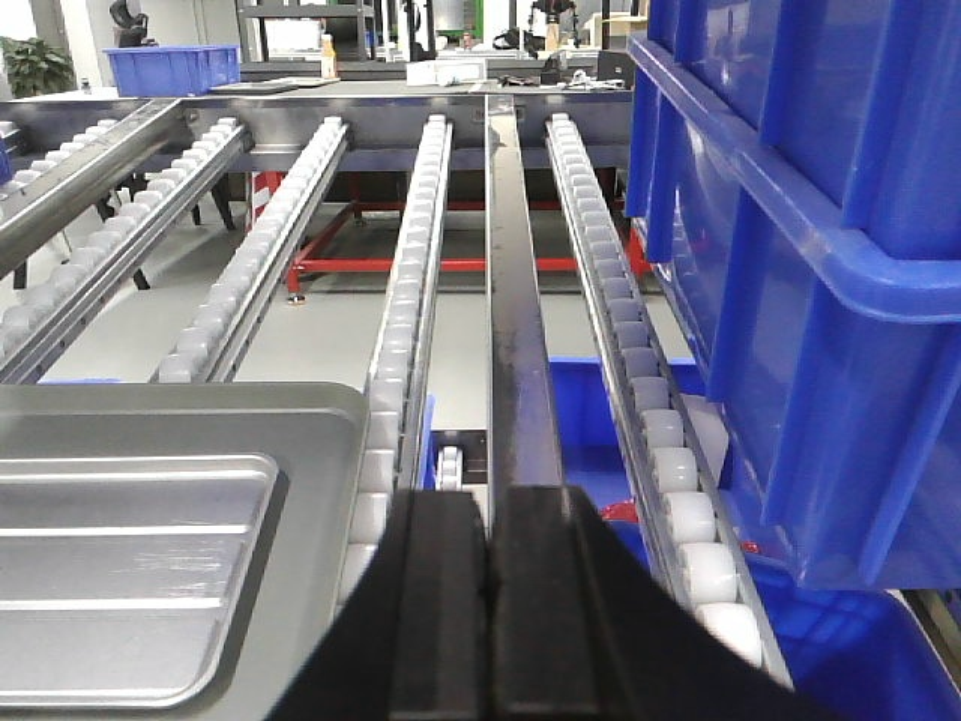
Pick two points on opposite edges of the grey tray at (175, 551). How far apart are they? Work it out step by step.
Physical span ≈ 14.1 cm
Edges: (51, 551), (344, 551)
Span in pixels = 344 − 51 = 293 px
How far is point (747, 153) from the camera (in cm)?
35.4
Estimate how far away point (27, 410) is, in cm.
45.5
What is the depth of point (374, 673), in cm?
7.5
